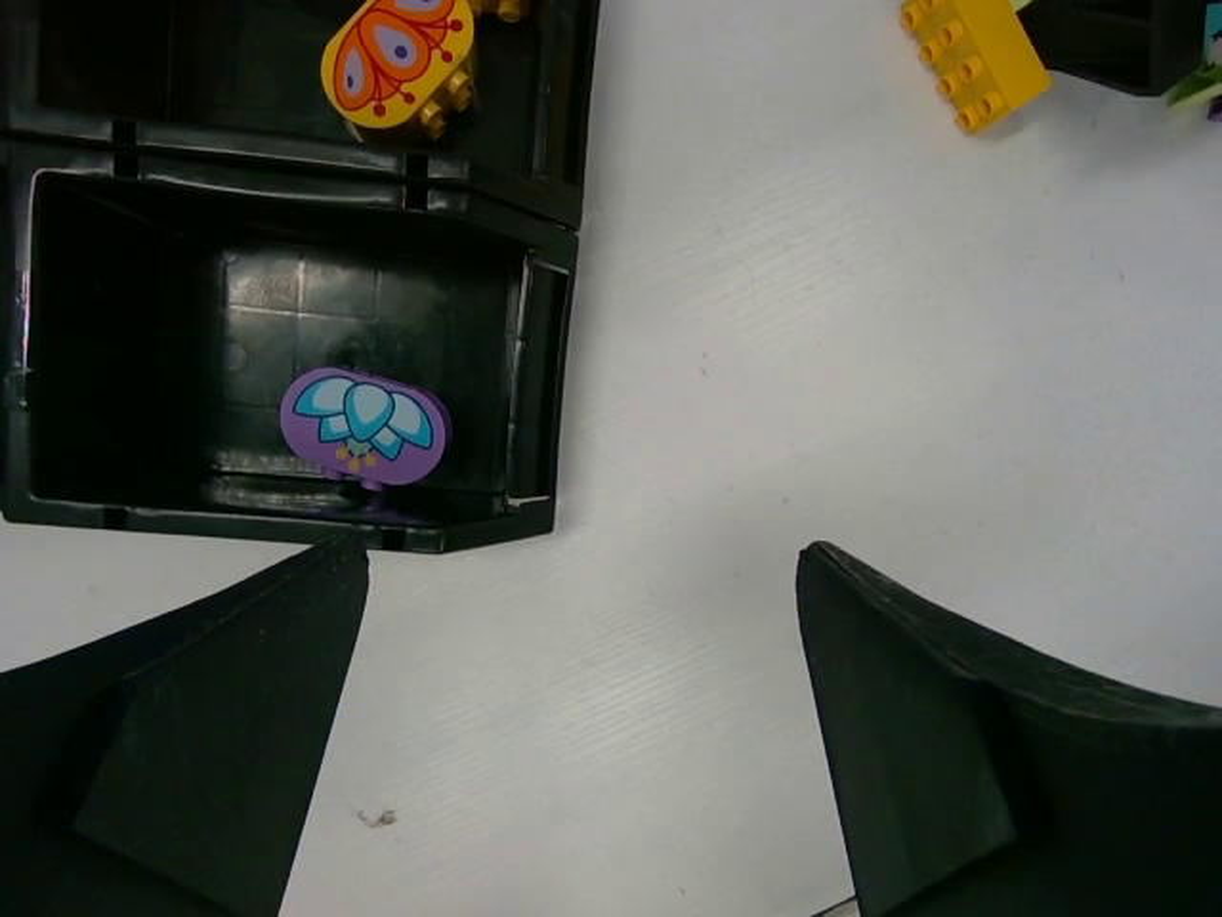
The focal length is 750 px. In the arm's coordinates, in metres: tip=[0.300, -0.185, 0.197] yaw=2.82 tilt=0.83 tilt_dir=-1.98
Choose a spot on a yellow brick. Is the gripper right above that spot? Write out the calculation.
Yellow brick: pixel (974, 42)
Where the gripper would land: (557, 491)
Error right in the picture ≈ 0.163 m
Error up in the picture ≈ 0.176 m
Picture right, in the arm's axes = (cos(yaw), sin(yaw)) = (cos(2.82), sin(2.82)) = (-0.949, 0.316)
Picture up, in the arm's axes = (-sin(yaw), cos(yaw)) = (-0.316, -0.949)
Move = error right × picture right + error up × picture up = 0.163 × (-0.949, 0.316) + 0.176 × (-0.316, -0.949) = (-0.210, -0.116) m
New position = tip + move = (0.300, -0.185) + (-0.210, -0.116) = (0.090, -0.301) m
Length of the move = √((-0.210)² + (-0.116)²) = 0.240 m
Lined up (within 0.02 m)? 0.240 ≥ 0.02, so no
